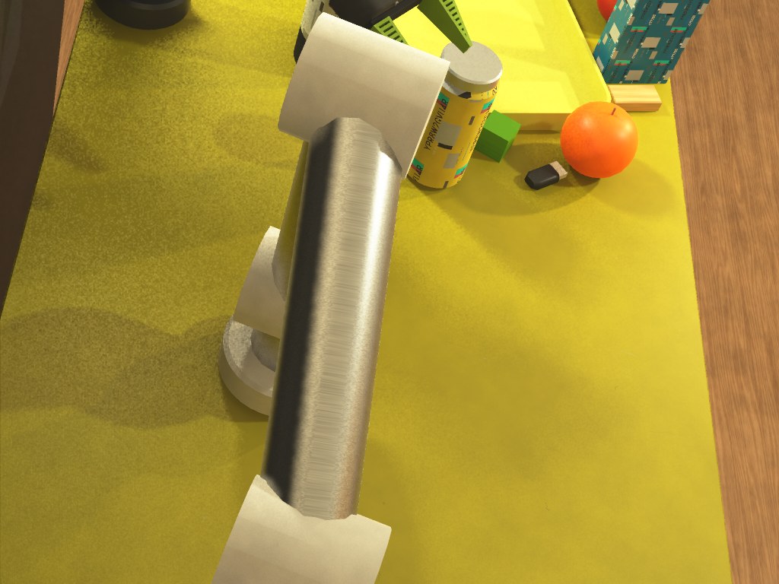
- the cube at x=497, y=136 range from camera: 1.54 m.
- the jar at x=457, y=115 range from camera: 1.43 m.
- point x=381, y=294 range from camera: 0.98 m.
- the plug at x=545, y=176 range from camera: 1.55 m.
